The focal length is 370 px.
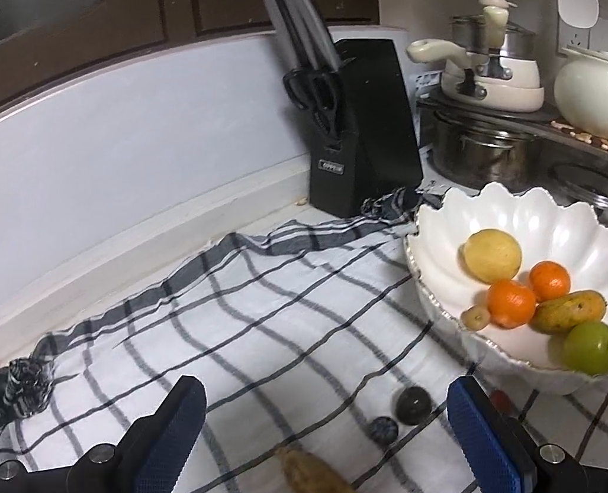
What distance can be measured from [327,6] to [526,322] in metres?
0.564

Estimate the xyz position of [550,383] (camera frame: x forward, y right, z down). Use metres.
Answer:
(0.195, 0.168, 0.091)

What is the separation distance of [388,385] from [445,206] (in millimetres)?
211

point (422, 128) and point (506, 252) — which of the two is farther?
point (422, 128)

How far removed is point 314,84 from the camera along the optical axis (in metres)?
0.391

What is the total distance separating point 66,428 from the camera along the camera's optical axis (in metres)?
0.250

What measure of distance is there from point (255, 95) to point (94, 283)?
31.1cm

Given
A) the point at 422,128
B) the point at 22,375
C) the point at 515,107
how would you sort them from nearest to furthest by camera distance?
the point at 22,375 < the point at 515,107 < the point at 422,128

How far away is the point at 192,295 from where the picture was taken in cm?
38.0

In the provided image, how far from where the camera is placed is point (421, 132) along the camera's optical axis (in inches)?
23.15

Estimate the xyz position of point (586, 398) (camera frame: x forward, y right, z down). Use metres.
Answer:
(0.218, 0.238, 0.122)

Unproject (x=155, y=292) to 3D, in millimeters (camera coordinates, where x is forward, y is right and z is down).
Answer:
(391, -170, 49)

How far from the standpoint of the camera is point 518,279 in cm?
34.3

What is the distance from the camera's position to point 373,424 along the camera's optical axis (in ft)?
0.761

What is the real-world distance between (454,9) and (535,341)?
61.2 cm

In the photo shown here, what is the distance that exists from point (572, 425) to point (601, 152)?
369mm

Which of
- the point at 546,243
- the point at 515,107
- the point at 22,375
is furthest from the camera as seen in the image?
the point at 515,107

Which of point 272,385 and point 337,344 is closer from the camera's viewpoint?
point 272,385

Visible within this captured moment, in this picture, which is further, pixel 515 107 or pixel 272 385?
pixel 515 107

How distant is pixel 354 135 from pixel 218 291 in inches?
9.57

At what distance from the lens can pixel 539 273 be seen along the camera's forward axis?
301 mm

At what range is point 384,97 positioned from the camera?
0.426m

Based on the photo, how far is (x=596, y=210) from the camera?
0.450 meters
